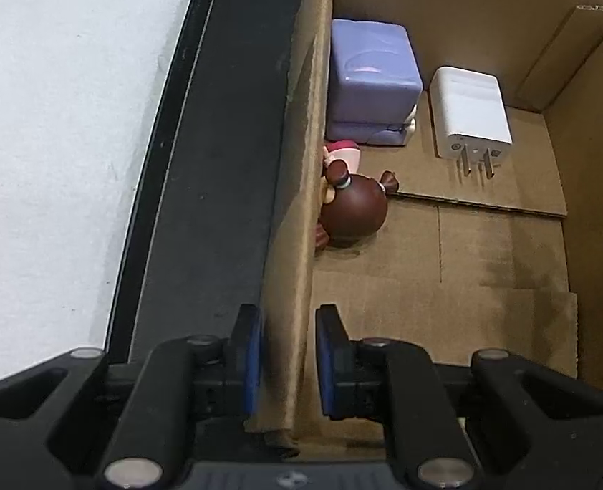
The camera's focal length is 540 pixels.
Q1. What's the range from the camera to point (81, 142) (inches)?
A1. 9.7 in.

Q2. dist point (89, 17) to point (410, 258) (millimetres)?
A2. 225 mm.

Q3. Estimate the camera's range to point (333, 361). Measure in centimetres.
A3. 10.7 cm.

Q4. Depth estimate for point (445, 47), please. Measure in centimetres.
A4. 25.1 cm.

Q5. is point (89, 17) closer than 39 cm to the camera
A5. Yep.

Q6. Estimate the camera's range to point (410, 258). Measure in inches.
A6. 9.5 in.

